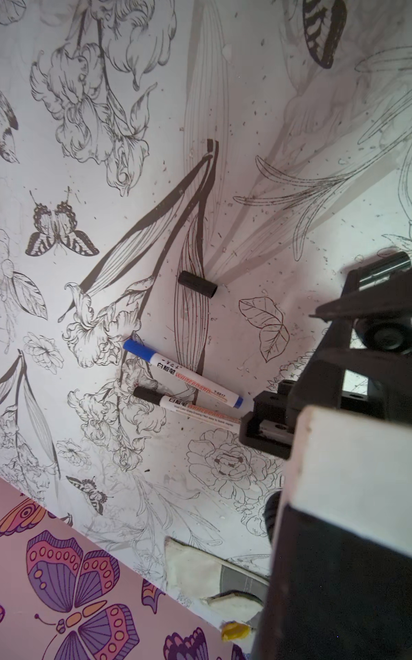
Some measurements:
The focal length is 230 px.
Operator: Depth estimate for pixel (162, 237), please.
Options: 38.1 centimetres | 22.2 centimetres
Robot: 22.2 centimetres
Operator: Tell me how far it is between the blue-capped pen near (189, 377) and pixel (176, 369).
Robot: 1.6 centimetres
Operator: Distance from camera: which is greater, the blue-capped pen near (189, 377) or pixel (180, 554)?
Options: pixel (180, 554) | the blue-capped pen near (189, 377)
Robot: pixel (180, 554)
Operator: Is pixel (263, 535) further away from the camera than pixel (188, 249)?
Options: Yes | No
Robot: Yes
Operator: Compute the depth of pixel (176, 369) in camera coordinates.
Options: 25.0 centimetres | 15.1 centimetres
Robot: 25.0 centimetres
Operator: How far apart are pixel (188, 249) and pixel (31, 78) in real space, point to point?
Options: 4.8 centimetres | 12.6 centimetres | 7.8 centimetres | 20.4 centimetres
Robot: 20.4 centimetres
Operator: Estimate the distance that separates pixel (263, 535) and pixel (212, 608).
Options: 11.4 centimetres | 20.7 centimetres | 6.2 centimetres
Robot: 20.7 centimetres
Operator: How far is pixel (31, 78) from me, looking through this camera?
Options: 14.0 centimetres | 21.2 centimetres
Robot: 21.2 centimetres
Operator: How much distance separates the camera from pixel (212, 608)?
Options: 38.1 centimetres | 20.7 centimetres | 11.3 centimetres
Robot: 38.1 centimetres
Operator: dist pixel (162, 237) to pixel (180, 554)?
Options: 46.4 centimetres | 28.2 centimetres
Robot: 46.4 centimetres
